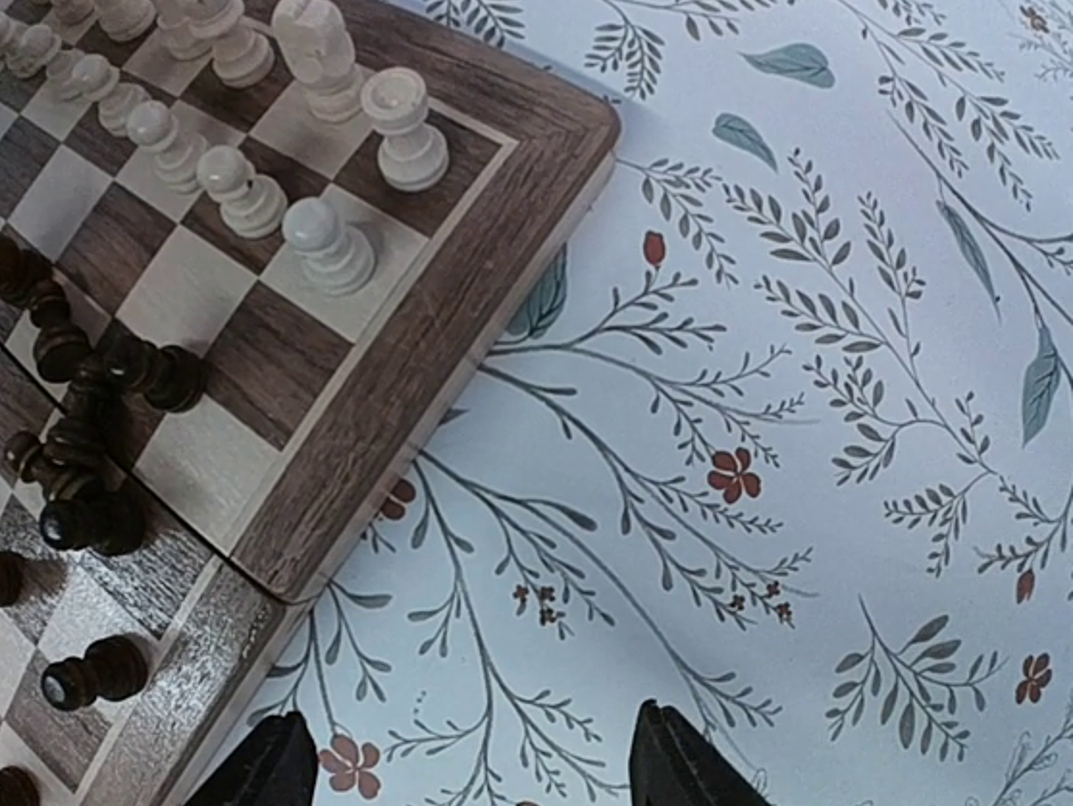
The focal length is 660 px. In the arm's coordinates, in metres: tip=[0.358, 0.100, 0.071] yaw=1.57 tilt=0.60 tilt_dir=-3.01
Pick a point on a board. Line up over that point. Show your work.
Board: pixel (330, 388)
Spot straight below the gripper: (491, 656)
Error right in the image ≈ -0.032 m
Error up in the image ≈ 0.065 m
Image right, in the arm's axes = (cos(yaw), sin(yaw)) = (cos(1.57), sin(1.57)) = (0.001, 1.000)
Image up, in the arm's axes = (-sin(yaw), cos(yaw)) = (-1.000, 0.001)
Move = error right · image right + error up · image up = -0.032 · (0.001, 1.000) + 0.065 · (-1.000, 0.001) = (-0.065, -0.032) m
Goal = tip + move = (0.358, 0.100) + (-0.065, -0.032) = (0.293, 0.068) m
Length of the move = √((-0.065)² + (-0.032)²) = 0.072 m
Lined up to begin with (within 0.02 m)? 0.072 ≥ 0.02, so no
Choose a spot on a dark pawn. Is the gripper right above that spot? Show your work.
Dark pawn: pixel (112, 671)
Spot straight below the gripper: (491, 656)
Error right in the image ≈ -0.085 m
Error up in the image ≈ -0.001 m
Image right, in the arm's axes = (cos(yaw), sin(yaw)) = (cos(1.57), sin(1.57)) = (0.001, 1.000)
Image up, in the arm's axes = (-sin(yaw), cos(yaw)) = (-1.000, 0.001)
Move = error right · image right + error up · image up = -0.085 · (0.001, 1.000) + (-0.001) · (-1.000, 0.001) = (0.001, -0.085) m
Goal = tip + move = (0.358, 0.100) + (0.001, -0.085) = (0.359, 0.015) m
Length of the move = √(0.001² + (-0.085)²) = 0.085 m
Lined up (within 0.02 m)? 0.085 ≥ 0.02, so no
